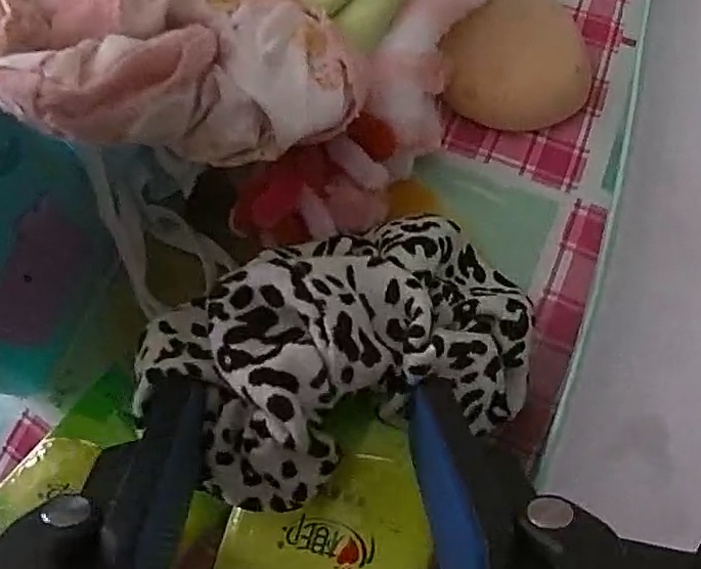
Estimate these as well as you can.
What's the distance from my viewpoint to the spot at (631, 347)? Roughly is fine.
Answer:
15 centimeters
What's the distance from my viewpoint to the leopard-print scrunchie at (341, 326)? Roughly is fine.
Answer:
12 centimeters
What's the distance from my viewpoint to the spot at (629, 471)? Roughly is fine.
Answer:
14 centimeters
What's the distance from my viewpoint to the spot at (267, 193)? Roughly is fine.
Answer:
14 centimeters
